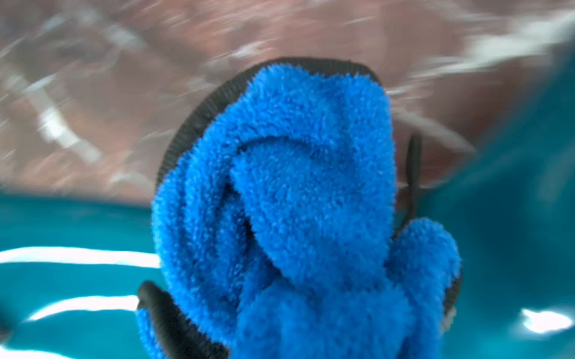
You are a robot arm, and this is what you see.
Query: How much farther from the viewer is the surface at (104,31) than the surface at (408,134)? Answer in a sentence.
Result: The depth of the surface at (104,31) exceeds that of the surface at (408,134) by 6.2 centimeters.
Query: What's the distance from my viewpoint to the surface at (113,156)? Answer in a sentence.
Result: Relative to the camera, the surface at (113,156) sits at a depth of 24.1 centimeters.
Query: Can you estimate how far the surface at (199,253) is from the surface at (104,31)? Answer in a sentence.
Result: Taking depth into account, the surface at (104,31) and the surface at (199,253) are 22.7 centimeters apart.
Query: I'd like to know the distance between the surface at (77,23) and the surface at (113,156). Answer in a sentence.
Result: The direct distance between the surface at (77,23) and the surface at (113,156) works out to 10.2 centimeters.
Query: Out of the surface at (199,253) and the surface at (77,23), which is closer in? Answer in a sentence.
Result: Of the surface at (199,253) and the surface at (77,23), nearest the camera position is the surface at (199,253).
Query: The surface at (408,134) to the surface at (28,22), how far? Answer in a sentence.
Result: The vector from the surface at (408,134) to the surface at (28,22) has a length of 32.4 centimeters.
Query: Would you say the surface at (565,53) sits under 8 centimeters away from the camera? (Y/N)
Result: N.
